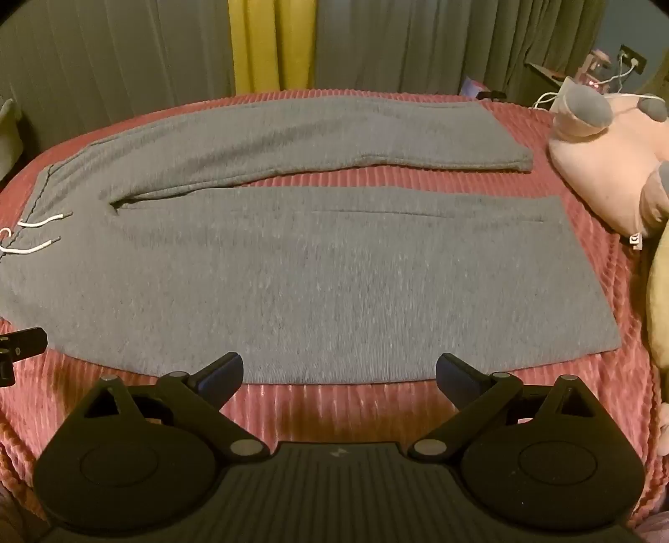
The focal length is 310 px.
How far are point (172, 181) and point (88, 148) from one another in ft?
1.127

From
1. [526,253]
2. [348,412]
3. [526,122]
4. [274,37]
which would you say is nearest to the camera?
[348,412]

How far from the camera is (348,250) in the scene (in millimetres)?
348

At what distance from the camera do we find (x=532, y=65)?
0.955 metres

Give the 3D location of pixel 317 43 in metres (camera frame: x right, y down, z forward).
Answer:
(-0.091, -1.000, 1.011)

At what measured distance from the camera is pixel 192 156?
413mm

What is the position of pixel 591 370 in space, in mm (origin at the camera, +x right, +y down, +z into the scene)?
(296, 103, 264)

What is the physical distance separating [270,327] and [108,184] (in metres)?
0.376

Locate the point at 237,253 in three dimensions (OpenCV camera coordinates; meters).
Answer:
(-0.117, -0.034, 0.344)

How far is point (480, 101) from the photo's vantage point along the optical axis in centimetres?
58.5

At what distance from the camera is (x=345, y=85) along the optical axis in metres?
1.186

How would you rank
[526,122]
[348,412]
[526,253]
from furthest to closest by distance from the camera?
[526,122] > [526,253] > [348,412]

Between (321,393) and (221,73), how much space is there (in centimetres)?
139.2

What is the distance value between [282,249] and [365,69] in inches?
47.26

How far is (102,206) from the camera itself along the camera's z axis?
0.361 metres

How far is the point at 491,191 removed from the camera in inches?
16.19

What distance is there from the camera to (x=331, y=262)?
0.340 m

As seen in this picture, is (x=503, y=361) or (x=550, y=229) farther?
(x=550, y=229)

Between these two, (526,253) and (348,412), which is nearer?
(348,412)

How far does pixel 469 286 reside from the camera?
324mm

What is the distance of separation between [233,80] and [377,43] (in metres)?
0.655

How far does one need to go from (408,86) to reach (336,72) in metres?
0.337

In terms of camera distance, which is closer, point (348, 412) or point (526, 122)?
point (348, 412)
